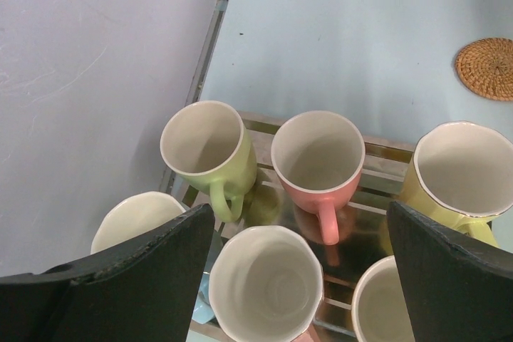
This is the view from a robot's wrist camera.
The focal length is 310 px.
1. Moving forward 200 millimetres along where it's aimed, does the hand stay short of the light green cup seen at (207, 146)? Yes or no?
no
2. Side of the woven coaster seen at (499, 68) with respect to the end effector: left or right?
right
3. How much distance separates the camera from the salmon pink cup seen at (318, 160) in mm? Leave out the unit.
340
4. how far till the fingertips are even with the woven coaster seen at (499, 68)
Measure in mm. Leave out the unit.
282
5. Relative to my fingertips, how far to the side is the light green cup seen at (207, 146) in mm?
103 to the left
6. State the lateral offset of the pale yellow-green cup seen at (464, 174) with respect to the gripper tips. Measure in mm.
149 to the right
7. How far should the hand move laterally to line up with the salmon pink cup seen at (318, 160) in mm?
20 to the right
